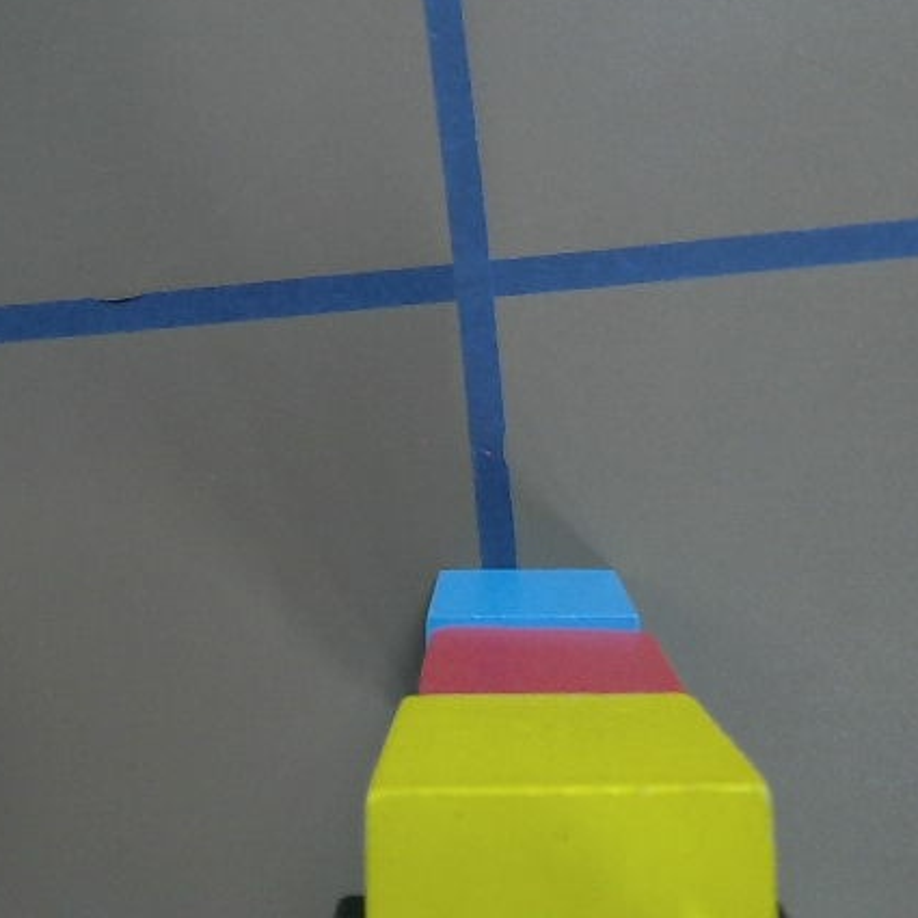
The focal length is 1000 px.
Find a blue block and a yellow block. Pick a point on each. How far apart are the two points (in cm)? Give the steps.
Blue block: at (534, 599), depth ≈ 24.1 cm
Yellow block: at (515, 804), depth ≈ 13.2 cm
Difference in the image plane ≈ 1.0 cm
Depth difference = 24.1 − 13.2 = 10.9 cm
Straight-line distance = √(difference in the image plane² + depth difference²) = √(1.0² + 10.9²) = 10.9 cm
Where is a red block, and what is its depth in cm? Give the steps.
Location: (471, 659)
Edges: (426, 660), (666, 660)
Size in pixels = 666 − 426 = 240 px
Real size ≈ 4.8 cm
Depth = focal length × real size ÷ size in pixels = 1000 × 4.8 ÷ 240 = 20.0 cm
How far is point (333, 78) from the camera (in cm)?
26.8
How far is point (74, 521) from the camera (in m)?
0.277
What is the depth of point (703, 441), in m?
0.272
